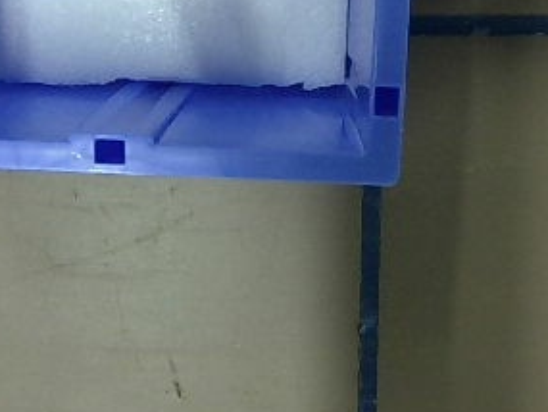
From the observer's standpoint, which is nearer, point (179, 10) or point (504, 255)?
point (179, 10)

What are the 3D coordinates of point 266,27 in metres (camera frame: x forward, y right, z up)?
(0.403, -0.003, 0.081)

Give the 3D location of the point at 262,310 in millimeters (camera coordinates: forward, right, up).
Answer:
(472, -6, -55)

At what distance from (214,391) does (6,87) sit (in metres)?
0.20

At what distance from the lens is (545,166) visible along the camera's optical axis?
1.478ft

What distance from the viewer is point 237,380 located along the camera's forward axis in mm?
483

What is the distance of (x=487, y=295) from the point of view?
0.47m

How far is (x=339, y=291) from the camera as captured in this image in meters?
0.47

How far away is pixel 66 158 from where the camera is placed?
31.0 centimetres

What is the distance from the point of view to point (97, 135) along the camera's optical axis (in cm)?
30.8

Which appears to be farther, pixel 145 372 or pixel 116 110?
pixel 145 372

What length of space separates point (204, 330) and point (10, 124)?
0.18 meters

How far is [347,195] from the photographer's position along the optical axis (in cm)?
45.6

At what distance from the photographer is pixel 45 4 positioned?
0.40 m

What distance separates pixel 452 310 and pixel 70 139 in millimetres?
243

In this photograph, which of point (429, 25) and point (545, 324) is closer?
point (429, 25)

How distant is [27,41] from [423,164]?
0.20 metres

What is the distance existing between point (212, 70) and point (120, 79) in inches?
1.75

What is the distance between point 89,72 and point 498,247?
224 mm

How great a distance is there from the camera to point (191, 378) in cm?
48.3

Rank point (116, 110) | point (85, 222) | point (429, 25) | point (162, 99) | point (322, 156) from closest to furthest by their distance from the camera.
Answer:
point (322, 156), point (116, 110), point (162, 99), point (429, 25), point (85, 222)

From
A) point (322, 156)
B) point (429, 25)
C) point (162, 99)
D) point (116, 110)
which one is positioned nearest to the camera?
point (322, 156)

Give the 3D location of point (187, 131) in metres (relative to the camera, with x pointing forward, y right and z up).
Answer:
(0.334, -0.032, 0.028)
